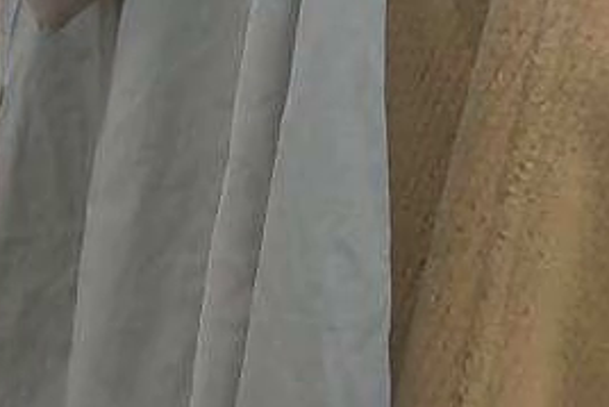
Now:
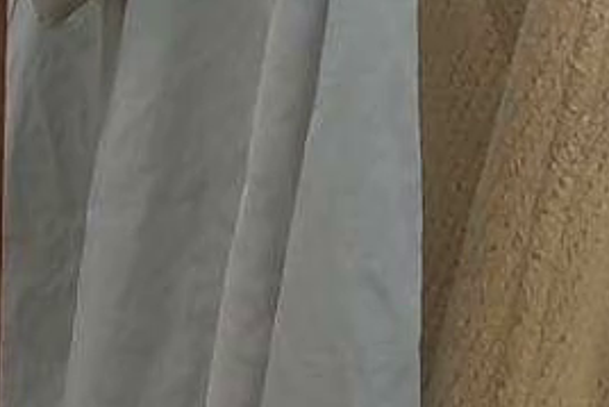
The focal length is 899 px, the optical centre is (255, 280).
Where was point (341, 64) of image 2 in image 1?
[314, 58]
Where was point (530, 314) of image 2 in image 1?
[493, 290]
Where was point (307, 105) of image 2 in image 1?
[284, 96]
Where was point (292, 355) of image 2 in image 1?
[269, 323]
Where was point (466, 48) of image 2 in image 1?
[436, 45]
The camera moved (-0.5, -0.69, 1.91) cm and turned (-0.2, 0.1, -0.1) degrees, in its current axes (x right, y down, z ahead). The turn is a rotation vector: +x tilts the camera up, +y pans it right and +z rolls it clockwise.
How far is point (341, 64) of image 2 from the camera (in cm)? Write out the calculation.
Match in image 1: (314, 58)
Lens distortion: small
Corrected for the turn = (314, 58) rotated by (0.2, -0.1, 0.1) degrees = (313, 55)
Parallax in x = 313 - 341 = -28 px
Pixels from centre = 313 - 255 = 58 px
Depth = (focal length · move right - pixels from centre · move ahead) / parallax = (899 · (-0.5) - 58 · 1.91) / (-28) = (-449.5 - 110.78) / (-28) = -560.28 / (-28) = 20.0 cm
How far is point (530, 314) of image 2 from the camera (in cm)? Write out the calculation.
Match in image 1: (493, 290)
Lens distortion: small
Corrected for the turn = (493, 290) rotated by (0.2, -0.1, 0.1) degrees = (491, 287)
Parallax in x = 491 - 530 = -39 px
Pixels from centre = 491 - 255 = 236 px
Depth = (focal length · move right - pixels from centre · move ahead) / parallax = (899 · (-0.5) - 236 · 1.91) / (-39) = (-449.5 - 450.76) / (-39) = -900.26 / (-39) = 23.1 cm
